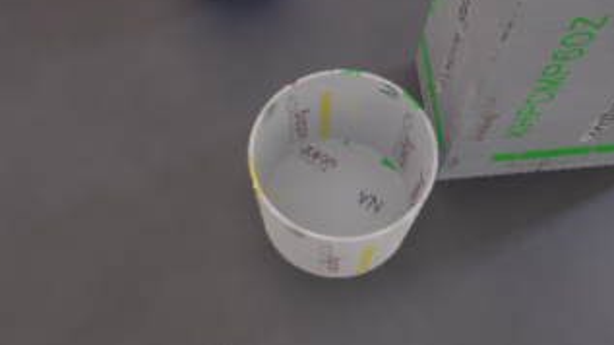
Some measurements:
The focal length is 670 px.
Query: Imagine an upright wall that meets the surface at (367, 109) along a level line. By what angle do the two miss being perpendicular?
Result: Around 88°.
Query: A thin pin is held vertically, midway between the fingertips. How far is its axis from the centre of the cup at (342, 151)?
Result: Around 3.5 inches.
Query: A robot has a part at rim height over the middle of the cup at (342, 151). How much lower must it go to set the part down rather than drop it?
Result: Around 2.0 inches.
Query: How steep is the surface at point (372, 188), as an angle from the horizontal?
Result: Around 0°.
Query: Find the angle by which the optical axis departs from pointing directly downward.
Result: Around 24°.
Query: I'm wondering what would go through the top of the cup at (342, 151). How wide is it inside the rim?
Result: Around 2.5 inches.
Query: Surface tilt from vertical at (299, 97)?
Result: Around 2°.
